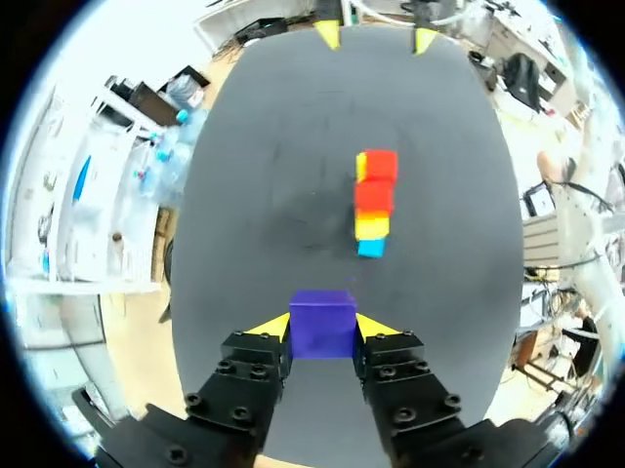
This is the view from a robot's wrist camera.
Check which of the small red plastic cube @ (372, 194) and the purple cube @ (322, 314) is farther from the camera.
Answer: small red plastic cube
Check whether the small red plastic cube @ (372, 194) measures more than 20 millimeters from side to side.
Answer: Yes
